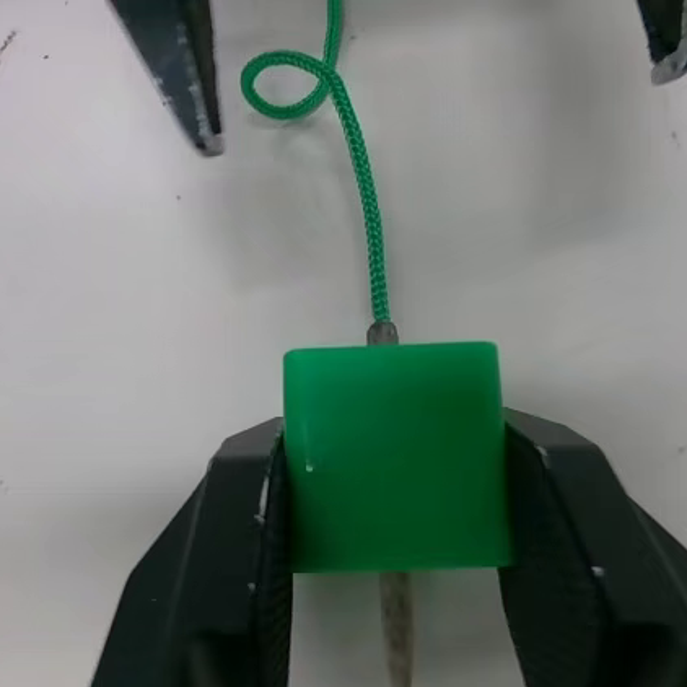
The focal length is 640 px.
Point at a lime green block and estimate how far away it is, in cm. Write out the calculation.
Position in the image: (393, 424)
Opposite edges: (390, 346), (401, 570)
Size in the image = √((401 − 390)² + (570 − 346)²) = 224 px
True size ≈ 2.8 cm
Distance from the camera = focal length × true size ÷ size in the image = 640 × 2.8 ÷ 224 = 8.0 cm
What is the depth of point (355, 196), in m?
0.12
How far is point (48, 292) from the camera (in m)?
0.12
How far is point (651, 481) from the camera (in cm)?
10.8
